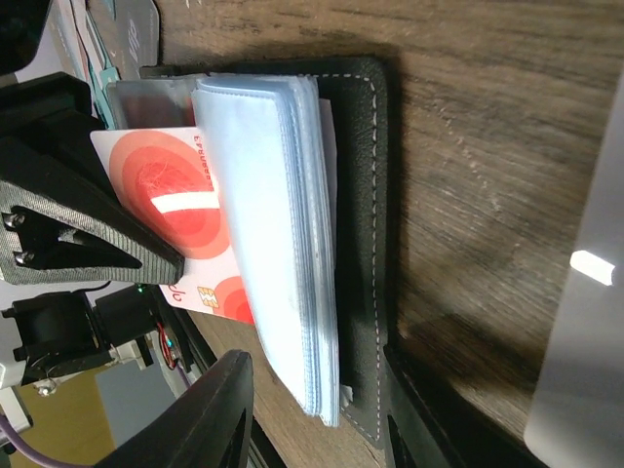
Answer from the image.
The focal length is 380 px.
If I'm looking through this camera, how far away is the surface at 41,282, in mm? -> 164
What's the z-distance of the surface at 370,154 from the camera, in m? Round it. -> 0.07
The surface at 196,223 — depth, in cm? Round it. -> 14
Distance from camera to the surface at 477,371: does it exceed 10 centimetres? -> no
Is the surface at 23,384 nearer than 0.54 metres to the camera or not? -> yes
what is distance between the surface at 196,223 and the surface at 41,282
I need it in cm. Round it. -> 8
